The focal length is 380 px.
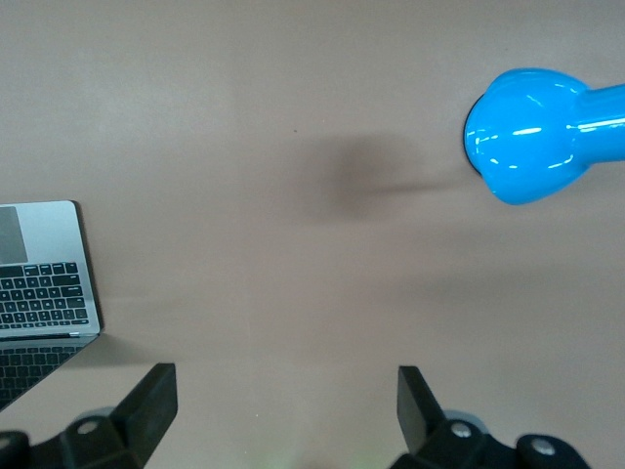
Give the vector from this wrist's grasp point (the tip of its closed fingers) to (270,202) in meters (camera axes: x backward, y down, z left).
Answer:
(-0.391, -0.108, 0.055)

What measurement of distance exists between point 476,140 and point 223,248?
14.97 inches

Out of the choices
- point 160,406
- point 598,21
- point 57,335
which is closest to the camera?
point 160,406

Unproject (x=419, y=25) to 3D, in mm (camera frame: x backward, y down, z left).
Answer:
(-506, -284, -141)

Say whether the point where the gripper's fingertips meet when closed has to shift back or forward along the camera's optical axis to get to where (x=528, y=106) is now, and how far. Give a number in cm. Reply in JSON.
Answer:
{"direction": "forward", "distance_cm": 13.5}

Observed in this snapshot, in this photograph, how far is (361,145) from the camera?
539 millimetres

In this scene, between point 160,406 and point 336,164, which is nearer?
point 160,406

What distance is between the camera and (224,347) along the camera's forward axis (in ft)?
1.98

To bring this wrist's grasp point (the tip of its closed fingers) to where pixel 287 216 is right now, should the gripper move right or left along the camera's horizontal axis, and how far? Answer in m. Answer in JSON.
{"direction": "left", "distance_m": 0.030}

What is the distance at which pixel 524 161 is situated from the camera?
31.2 centimetres

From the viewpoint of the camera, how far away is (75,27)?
1.639ft

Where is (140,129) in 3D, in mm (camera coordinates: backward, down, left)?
(-529, -150, 246)

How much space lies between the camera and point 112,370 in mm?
611

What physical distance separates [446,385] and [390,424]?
0.387ft

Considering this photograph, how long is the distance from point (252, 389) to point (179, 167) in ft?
1.22

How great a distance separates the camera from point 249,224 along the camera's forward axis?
0.56 meters

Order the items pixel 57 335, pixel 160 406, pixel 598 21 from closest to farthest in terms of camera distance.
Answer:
pixel 160 406 → pixel 598 21 → pixel 57 335

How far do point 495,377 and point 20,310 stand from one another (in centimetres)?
76.7

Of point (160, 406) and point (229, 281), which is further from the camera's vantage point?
point (229, 281)

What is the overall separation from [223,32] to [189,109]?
112 millimetres

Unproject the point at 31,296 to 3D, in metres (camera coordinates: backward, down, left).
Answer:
(-0.571, 0.092, 0.432)

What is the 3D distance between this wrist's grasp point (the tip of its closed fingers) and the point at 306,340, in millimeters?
454

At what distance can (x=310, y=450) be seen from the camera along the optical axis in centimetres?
65.1

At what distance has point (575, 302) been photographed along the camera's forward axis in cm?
59.8

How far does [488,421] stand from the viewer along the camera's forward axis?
64.4 cm

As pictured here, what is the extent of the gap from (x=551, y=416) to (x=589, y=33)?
0.60m

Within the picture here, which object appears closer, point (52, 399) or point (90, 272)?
point (90, 272)
